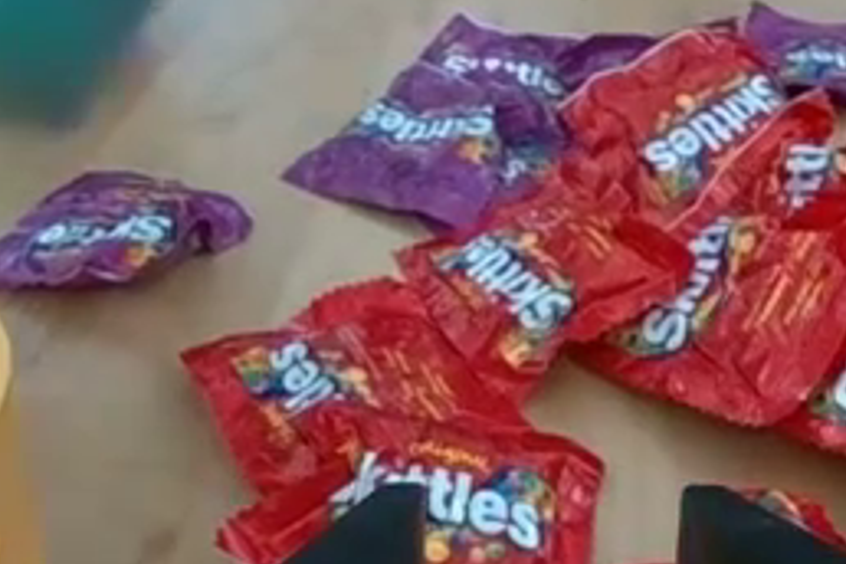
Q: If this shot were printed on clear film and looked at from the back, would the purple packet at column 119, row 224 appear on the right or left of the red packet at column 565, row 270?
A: Right
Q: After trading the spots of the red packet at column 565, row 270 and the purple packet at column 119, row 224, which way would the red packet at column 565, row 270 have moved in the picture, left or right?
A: Left
